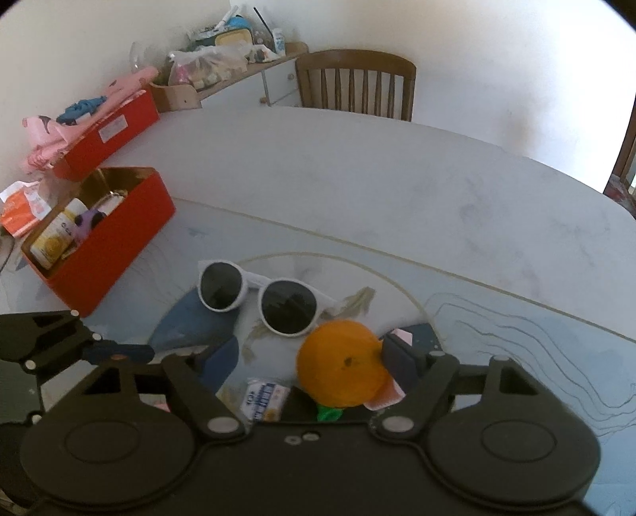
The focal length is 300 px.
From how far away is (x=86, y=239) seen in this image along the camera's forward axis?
227 millimetres

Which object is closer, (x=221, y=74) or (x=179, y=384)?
(x=179, y=384)

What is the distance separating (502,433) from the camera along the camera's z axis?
47mm

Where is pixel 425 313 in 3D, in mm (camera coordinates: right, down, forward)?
(86, 33, 215)

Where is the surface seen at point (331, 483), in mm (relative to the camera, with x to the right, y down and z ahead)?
(3, 37, 41)

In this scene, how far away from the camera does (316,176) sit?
0.346 m

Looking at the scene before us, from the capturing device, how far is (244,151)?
41.4cm

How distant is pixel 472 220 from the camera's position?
27.2cm

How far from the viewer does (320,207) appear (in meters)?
0.306

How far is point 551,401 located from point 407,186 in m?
0.296

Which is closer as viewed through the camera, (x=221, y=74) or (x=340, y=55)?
(x=221, y=74)

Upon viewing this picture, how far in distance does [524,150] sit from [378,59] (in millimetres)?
625

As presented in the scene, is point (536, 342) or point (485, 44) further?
point (485, 44)

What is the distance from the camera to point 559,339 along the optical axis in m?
0.178

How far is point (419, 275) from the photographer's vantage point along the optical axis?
0.238 meters

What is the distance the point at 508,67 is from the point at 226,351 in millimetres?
1114

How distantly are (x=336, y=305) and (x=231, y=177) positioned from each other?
9.53 inches

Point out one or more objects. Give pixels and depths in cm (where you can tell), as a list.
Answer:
- pink card (388, 393): 14.8 cm
- small glass jar (264, 399)
- wooden chair (356, 83): 92.7 cm
- red tin box (107, 238): 25.1 cm
- cluttered shelf (223, 60): 65.8 cm
